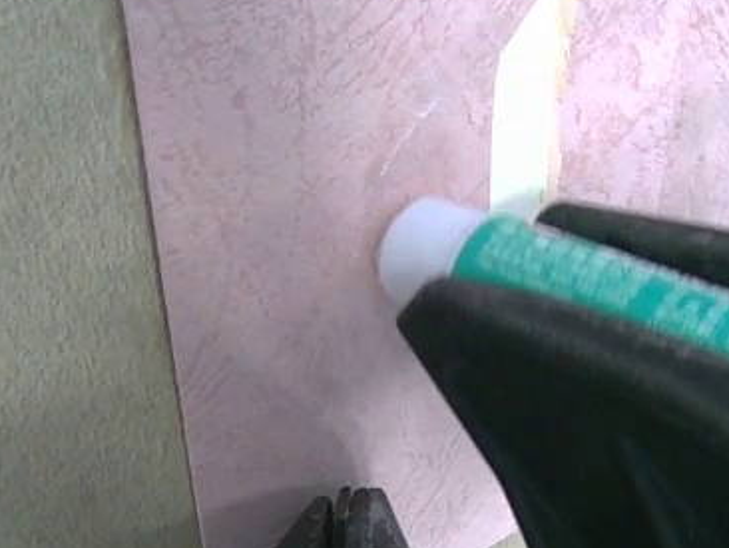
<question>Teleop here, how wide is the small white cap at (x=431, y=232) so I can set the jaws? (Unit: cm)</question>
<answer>1.8 cm.</answer>
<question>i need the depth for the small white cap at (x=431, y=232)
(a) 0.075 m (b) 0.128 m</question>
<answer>b</answer>
